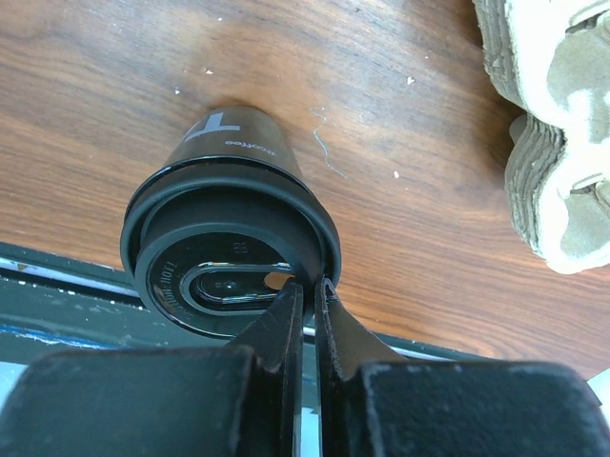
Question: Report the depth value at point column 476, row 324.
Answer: Around 39.4 cm.

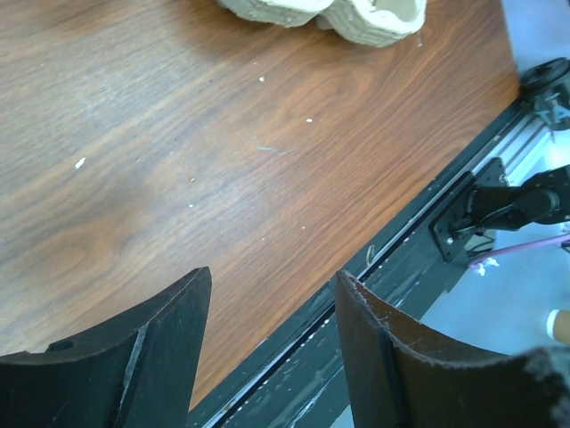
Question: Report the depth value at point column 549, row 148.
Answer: Around 66.0 cm.

